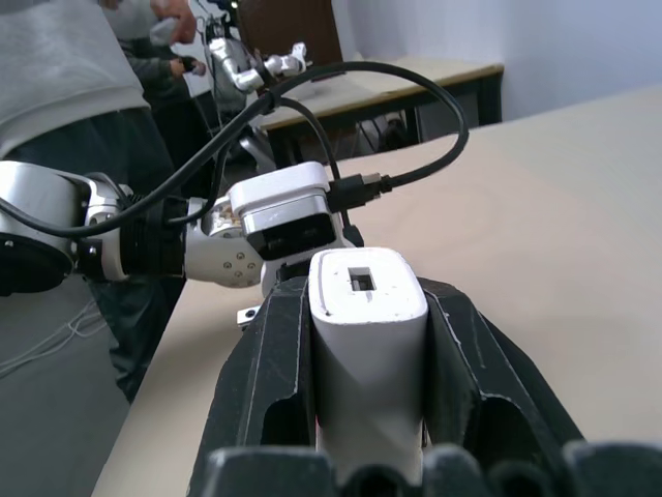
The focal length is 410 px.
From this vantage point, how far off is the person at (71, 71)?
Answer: around 792mm
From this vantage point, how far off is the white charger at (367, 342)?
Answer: around 71mm
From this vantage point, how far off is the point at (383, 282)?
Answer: around 81mm
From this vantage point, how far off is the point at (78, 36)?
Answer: around 801mm
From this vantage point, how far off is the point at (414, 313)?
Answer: around 72mm
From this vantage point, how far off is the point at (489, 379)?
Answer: around 60mm
